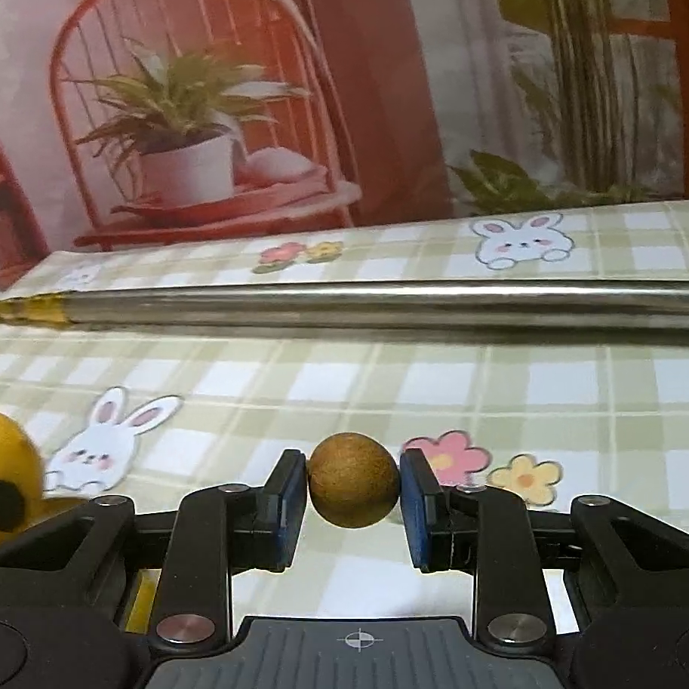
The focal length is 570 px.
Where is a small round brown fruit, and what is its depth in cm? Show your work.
Pixel: (355, 480)
Endpoints: (349, 433), (357, 527)
Apparent span = √((357 - 349)² + (527 - 433)²) = 94 px
Physical span ≈ 2.4 cm
Distance = focal length · physical span / apparent span = 570 · 2.4 / 94 = 14.6 cm
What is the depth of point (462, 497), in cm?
10.1
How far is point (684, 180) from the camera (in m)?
0.555
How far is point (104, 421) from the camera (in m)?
0.340
